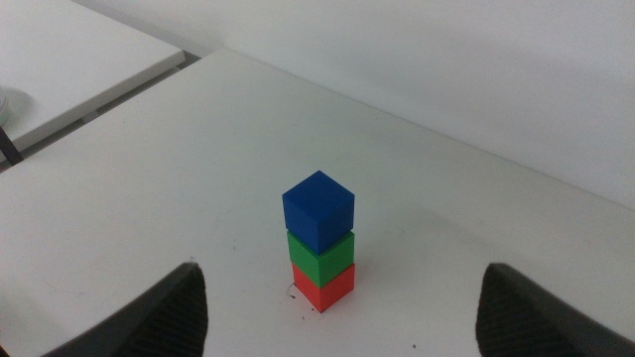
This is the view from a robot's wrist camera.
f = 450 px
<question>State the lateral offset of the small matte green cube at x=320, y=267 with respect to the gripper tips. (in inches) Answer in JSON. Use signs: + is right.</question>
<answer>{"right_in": -0.1}</answer>
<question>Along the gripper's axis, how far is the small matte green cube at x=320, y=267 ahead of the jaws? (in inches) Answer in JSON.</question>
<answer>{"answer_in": 11.2}</answer>
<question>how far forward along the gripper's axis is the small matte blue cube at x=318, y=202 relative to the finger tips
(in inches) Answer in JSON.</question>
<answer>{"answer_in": 11.1}</answer>
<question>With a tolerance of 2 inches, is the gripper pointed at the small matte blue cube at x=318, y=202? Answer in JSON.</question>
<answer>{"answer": false}</answer>
